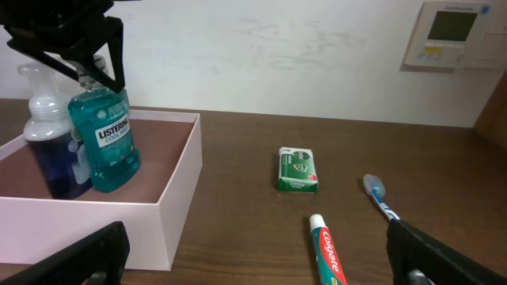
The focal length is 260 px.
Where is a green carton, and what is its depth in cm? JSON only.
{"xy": [298, 180], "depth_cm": 36.5}
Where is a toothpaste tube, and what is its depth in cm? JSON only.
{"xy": [328, 262], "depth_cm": 25.7}
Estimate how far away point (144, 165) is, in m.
0.411
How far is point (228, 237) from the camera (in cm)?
29.9
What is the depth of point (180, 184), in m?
0.275
